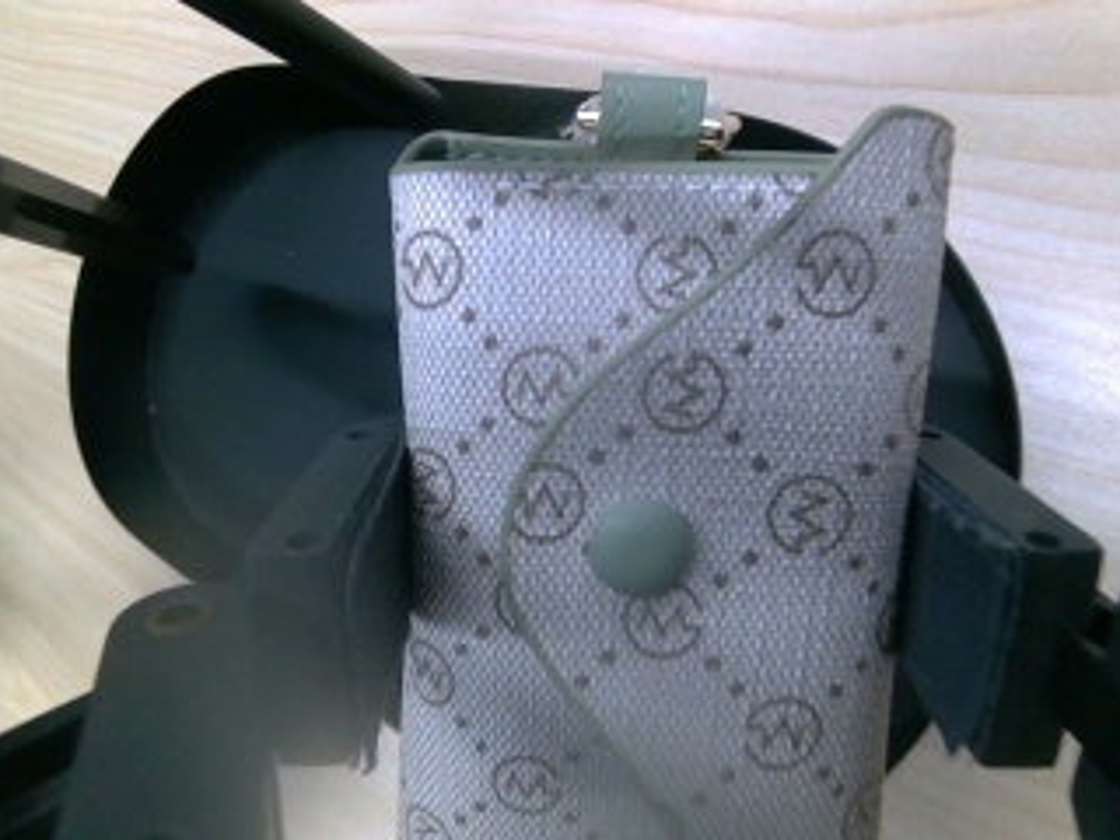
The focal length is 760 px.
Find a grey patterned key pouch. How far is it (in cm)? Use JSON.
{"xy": [666, 302], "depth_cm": 7.3}
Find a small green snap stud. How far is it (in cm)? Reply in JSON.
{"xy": [642, 530], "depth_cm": 7.6}
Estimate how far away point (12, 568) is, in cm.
32.3
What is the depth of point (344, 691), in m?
0.069
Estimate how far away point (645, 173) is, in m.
0.072
